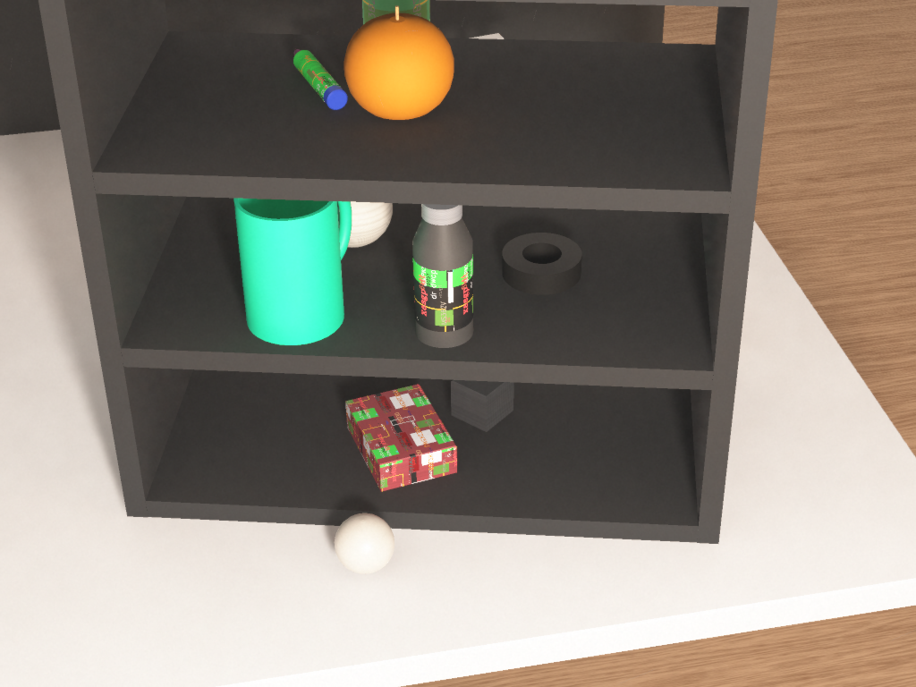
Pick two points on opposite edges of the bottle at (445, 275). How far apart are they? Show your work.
Physical span: about 4.4 cm
Edges: (413, 275), (472, 275)
Apparent span = 472 - 413 = 59 px
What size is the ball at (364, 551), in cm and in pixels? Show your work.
Physical span: about 4.6 cm
Edges: (364, 513), (364, 573)
Apparent span = 573 - 513 = 60 px
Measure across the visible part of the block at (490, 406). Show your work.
Physical span: about 5.4 cm
Edges: (451, 406), (513, 406)
Apparent span = 513 - 451 = 62 px
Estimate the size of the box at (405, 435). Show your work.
Physical span: about 7.5 cm
Edges: (358, 447), (444, 426)
Apparent span = sqrt((444 - 358)^2 + (447 - 426)^2) = 89 px
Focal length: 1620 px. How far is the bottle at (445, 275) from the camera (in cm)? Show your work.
Depth = focal length * physical span / apparent span = 1620 * 4.4 / 59 = 120.8 cm
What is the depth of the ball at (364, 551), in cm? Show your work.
Depth = focal length * physical span / apparent span = 1620 * 4.6 / 60 = 124.2 cm
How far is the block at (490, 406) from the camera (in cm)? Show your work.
Depth = focal length * physical span / apparent span = 1620 * 5.4 / 62 = 141.1 cm
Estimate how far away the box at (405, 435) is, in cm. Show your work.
Depth = focal length * physical span / apparent span = 1620 * 7.5 / 89 = 136.5 cm
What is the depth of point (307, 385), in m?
1.461
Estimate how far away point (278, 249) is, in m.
1.196
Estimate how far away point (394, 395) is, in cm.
139.8
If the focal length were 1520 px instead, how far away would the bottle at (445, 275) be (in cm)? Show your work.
Depth = focal length * physical span / apparent span = 1520 * 4.4 / 59 = 113.4 cm
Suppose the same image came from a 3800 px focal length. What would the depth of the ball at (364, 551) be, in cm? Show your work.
Depth = focal length * physical span / apparent span = 3800 * 4.6 / 60 = 291.3 cm
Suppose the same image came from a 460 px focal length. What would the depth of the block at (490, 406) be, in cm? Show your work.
Depth = focal length * physical span / apparent span = 460 * 5.4 / 62 = 40.1 cm
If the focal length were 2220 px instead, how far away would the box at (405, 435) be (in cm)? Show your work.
Depth = focal length * physical span / apparent span = 2220 * 7.5 / 89 = 187.1 cm
